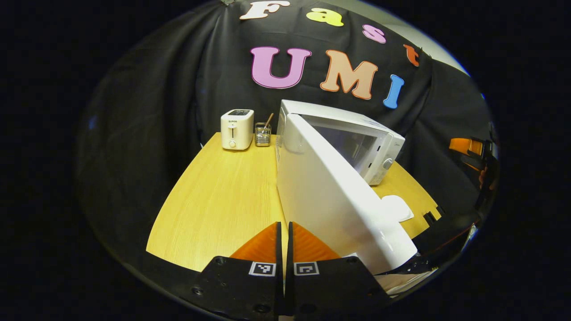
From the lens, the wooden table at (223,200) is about 0.351 m away.
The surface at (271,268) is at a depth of 0.063 m.
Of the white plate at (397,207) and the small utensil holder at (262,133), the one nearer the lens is the white plate.
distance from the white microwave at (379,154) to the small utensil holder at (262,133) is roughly 0.501 m
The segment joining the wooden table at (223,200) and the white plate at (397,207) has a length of 0.592 m.
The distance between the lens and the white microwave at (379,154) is 0.414 m.
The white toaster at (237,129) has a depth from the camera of 0.538 m.
